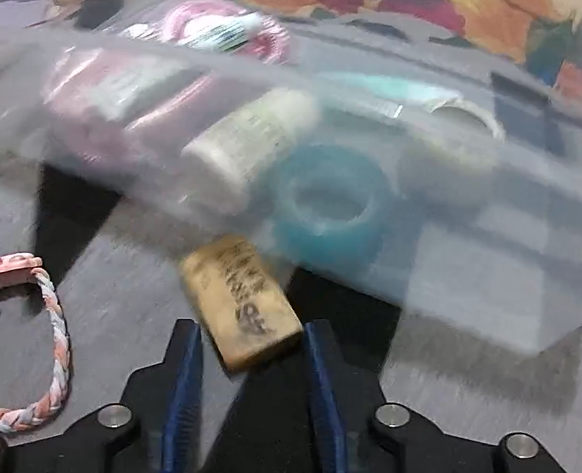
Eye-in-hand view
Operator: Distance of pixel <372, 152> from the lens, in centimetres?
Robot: 9 centimetres
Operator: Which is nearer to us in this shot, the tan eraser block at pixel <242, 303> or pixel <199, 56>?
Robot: pixel <199, 56>
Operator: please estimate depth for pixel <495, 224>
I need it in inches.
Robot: 4 inches
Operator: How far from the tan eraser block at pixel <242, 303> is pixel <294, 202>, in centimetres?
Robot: 3 centimetres
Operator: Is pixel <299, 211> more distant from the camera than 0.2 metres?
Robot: no
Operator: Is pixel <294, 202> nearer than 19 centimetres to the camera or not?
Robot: yes
